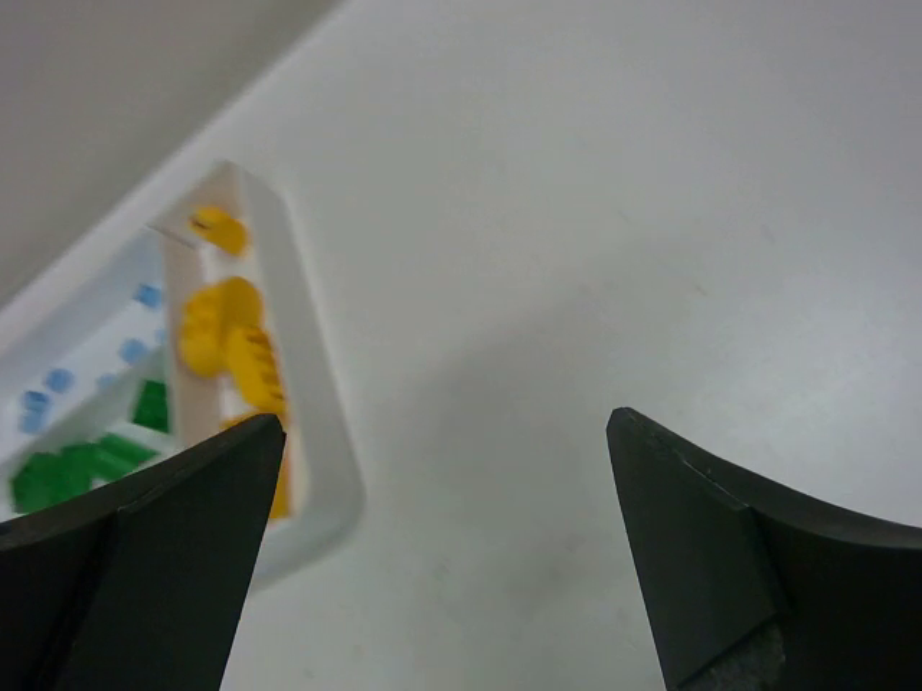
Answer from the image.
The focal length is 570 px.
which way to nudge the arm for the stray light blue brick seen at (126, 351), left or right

Left

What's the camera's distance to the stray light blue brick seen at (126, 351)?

43.7cm

